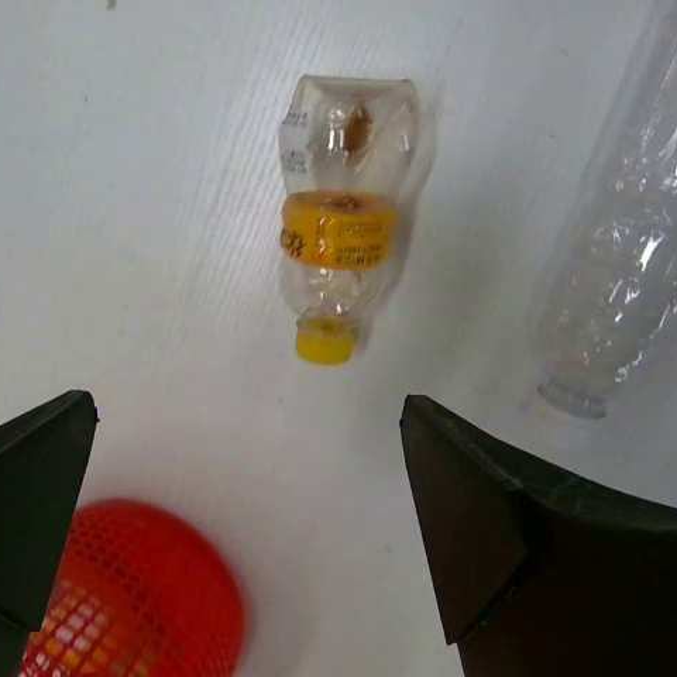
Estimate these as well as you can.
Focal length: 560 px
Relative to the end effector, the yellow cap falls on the right.
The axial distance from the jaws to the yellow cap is 4.3 in.
